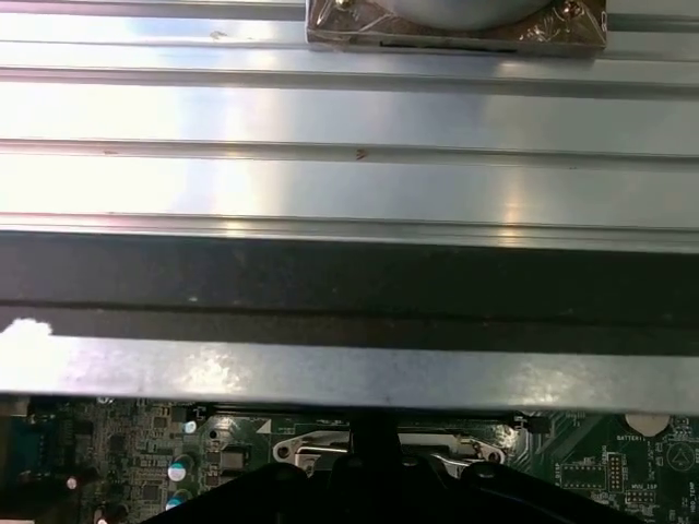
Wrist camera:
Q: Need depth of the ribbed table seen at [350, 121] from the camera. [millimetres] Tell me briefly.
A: The depth of the ribbed table seen at [350, 121] is 235 millimetres.
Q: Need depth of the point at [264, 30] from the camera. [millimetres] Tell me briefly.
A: The depth of the point at [264, 30] is 236 millimetres.
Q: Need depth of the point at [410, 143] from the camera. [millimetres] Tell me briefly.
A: The depth of the point at [410, 143] is 235 millimetres.
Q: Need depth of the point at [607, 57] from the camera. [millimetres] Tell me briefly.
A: The depth of the point at [607, 57] is 237 millimetres.
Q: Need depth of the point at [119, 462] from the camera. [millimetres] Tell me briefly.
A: The depth of the point at [119, 462] is 191 millimetres.
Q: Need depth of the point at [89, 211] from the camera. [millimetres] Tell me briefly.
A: The depth of the point at [89, 211] is 228 millimetres.
